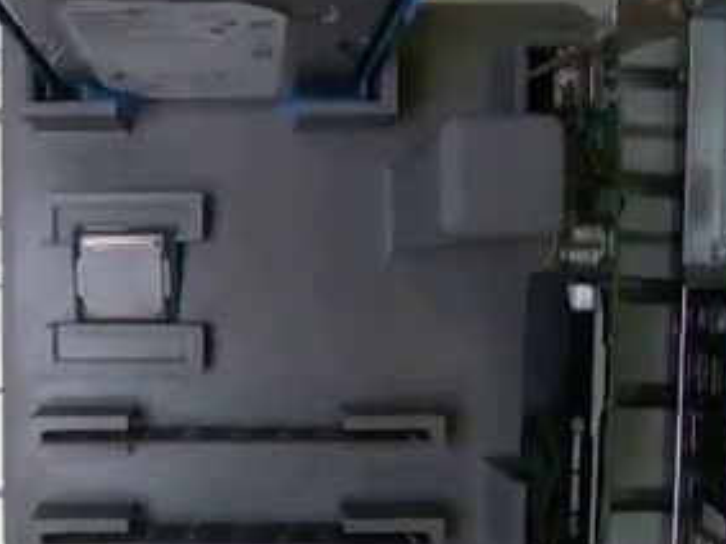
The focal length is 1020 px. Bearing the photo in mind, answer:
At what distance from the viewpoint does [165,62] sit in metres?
0.302

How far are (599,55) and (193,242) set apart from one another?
15.2cm

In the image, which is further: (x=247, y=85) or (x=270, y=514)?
(x=270, y=514)

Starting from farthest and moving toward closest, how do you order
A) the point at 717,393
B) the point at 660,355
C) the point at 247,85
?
the point at 660,355, the point at 717,393, the point at 247,85

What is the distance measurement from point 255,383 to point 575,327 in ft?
0.394

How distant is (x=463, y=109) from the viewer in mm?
378

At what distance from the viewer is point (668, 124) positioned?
39.5cm

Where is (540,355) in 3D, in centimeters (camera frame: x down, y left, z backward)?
(2.7, -5.6, -33.5)

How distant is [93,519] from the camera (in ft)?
1.115

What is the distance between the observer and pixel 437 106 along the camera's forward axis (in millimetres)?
377

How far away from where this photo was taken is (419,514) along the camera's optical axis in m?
0.362

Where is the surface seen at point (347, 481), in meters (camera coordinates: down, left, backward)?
(0.076, 0.006, -0.372)

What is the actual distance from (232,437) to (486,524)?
0.324 ft

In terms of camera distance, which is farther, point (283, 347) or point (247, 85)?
point (283, 347)

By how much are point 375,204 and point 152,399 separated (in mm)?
108

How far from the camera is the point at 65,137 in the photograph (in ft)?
1.178

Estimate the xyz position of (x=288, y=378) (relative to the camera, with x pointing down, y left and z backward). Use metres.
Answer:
(0.039, 0.028, -0.370)

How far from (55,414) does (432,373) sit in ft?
0.448

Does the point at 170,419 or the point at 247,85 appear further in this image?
the point at 170,419

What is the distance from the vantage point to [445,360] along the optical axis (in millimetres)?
377

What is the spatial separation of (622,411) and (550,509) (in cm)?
8.4

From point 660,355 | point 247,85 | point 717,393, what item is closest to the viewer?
point 247,85

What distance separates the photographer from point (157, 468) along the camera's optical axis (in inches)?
14.30
